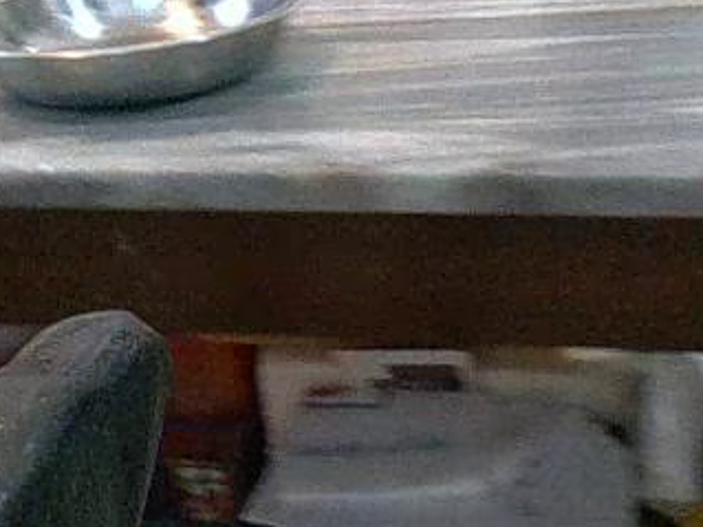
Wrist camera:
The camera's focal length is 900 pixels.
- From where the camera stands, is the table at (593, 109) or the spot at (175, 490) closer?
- The table at (593, 109).
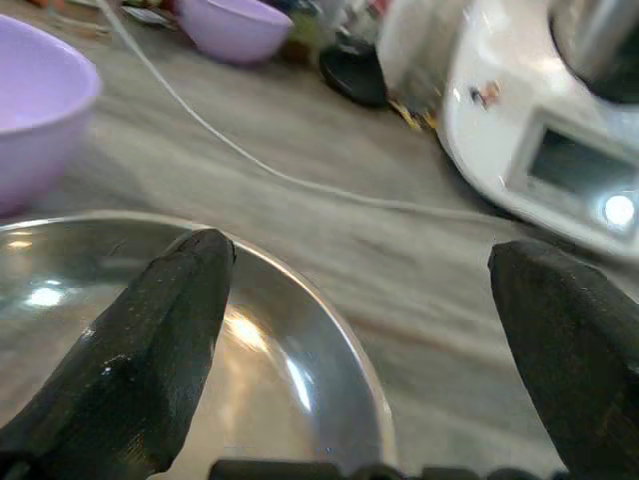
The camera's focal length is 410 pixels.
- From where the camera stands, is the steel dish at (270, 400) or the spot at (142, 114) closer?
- The steel dish at (270, 400).
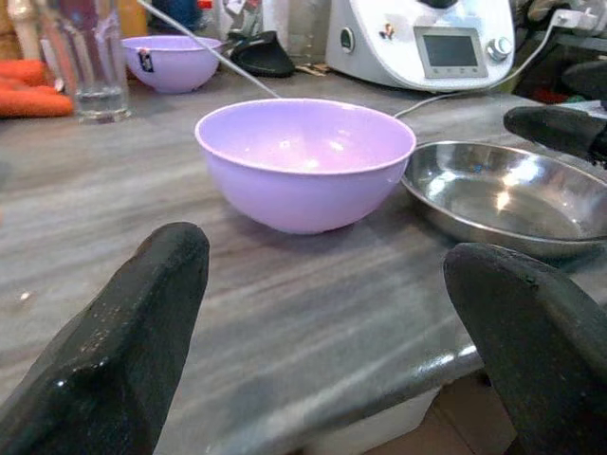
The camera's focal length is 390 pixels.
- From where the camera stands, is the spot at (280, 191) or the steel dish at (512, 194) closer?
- The spot at (280, 191).
